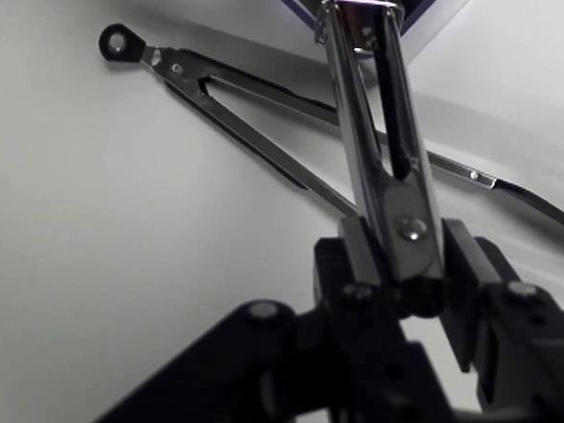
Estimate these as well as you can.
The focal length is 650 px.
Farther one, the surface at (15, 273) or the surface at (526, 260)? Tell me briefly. The surface at (15, 273) lies farther out.
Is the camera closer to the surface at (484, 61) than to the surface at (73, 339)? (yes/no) Yes.
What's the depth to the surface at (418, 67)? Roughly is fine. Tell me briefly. That's 0.40 m.
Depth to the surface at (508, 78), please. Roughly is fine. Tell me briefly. Close to 0.39 m.
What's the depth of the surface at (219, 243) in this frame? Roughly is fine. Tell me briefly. 0.44 m from the camera.
